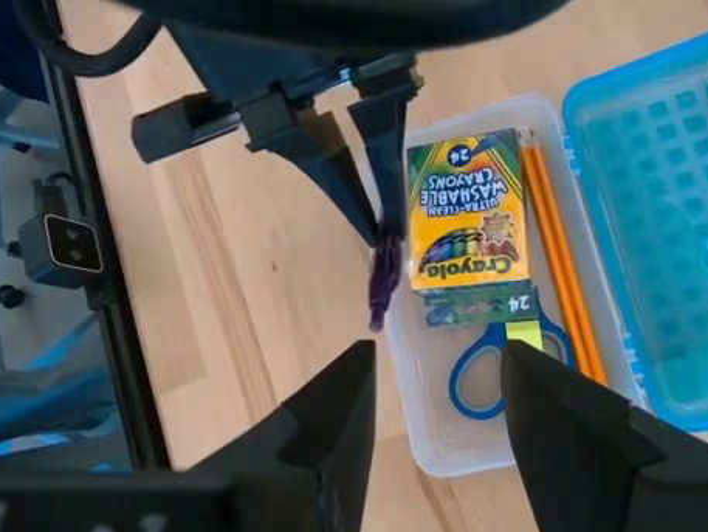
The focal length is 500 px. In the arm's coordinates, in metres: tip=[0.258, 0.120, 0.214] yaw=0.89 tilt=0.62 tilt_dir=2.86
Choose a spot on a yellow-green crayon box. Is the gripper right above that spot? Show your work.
Yellow-green crayon box: at (467, 169)
Where the gripper would land: (503, 378)
Offset right in the picture ≈ -0.015 m
Offset up in the picture ≈ 0.128 m
Picture right, in the arm's axes = (cos(yaw), sin(yaw)) = (cos(0.89), sin(0.89)) = (0.629, 0.777)
Picture up, in the arm's axes = (-sin(yaw), cos(yaw)) = (-0.777, 0.629)
Move = offset right × picture right + offset up × picture up = -0.015 × (0.629, 0.777) + 0.128 × (-0.777, 0.629) = (-0.109, 0.069) m
Target = tip + move = (0.258, 0.120) + (-0.109, 0.069) = (0.149, 0.189) m
Distance to move = √((-0.109)² + 0.069²) = 0.129 m
Lined up (within 0.02 m)? 0.129 ≥ 0.02, so no
